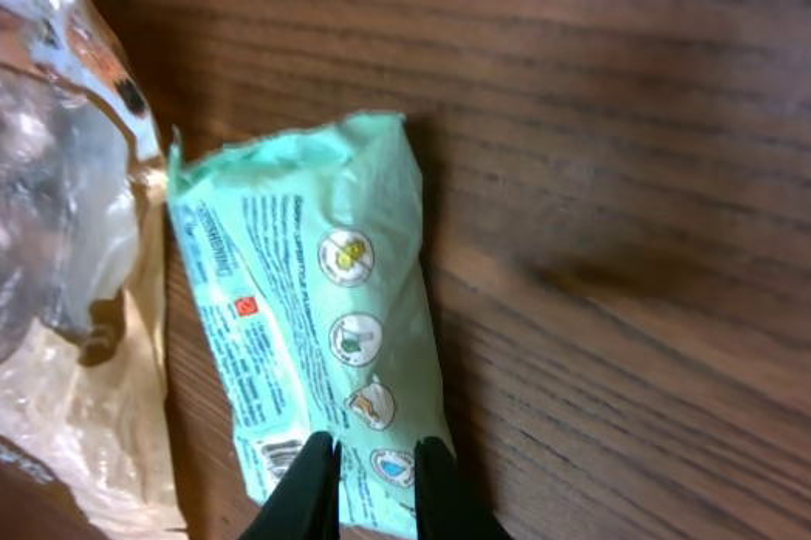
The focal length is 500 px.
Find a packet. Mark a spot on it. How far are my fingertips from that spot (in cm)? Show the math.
Where the fingertips would meet: at (390, 460), depth ≈ 9.5 cm
Packet: at (319, 310), depth ≈ 11.1 cm
Forward = object depth - fingertip depth = 11.1 - 9.5 = 1.6 cm
Right of the fingertips ≈ -1.6 cm
Down from the fingertips ≈ -2.7 cm
Distance = √(forward² + right² + down²) = √(1.6² + (-1.6)² + (-2.7)²) = 3.5 cm
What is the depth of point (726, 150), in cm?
10.1
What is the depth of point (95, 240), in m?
0.167
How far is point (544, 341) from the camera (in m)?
0.127
